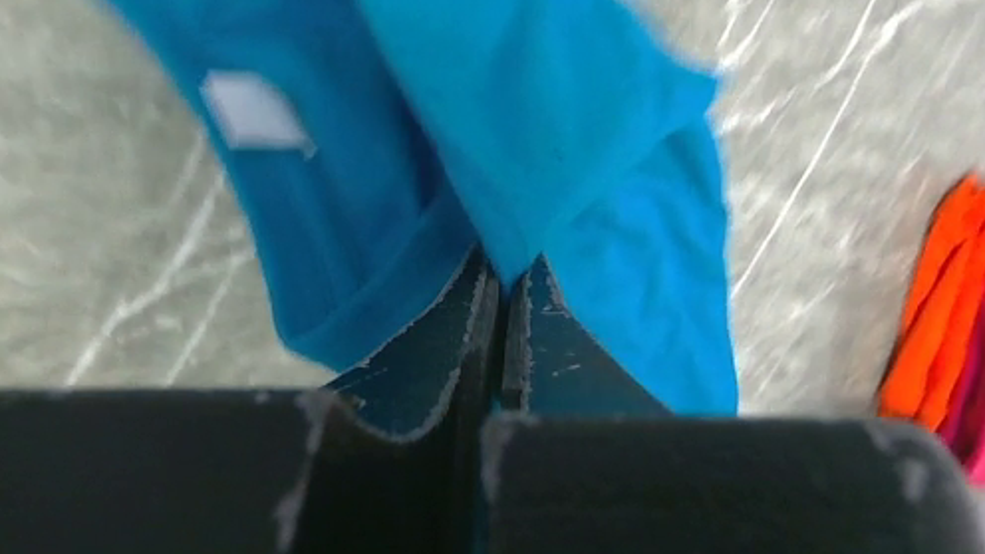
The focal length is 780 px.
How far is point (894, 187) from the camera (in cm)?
52.9
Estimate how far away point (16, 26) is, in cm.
23.9
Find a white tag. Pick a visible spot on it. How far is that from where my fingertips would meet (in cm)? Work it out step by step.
Where the fingertips would meet: pixel (514, 260), depth ≈ 14.9 cm
White tag: pixel (255, 114), depth ≈ 23.8 cm
Ahead = object depth - fingertip depth = 23.8 - 14.9 = 8.9 cm
Right of the fingertips ≈ -8.3 cm
Down from the fingertips ≈ -3.4 cm
Straight-line distance = sqrt(ahead^2 + right^2 + down^2) = sqrt(8.9^2 + (-8.3)^2 + (-3.4)^2) = 12.6 cm
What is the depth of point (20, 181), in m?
0.249
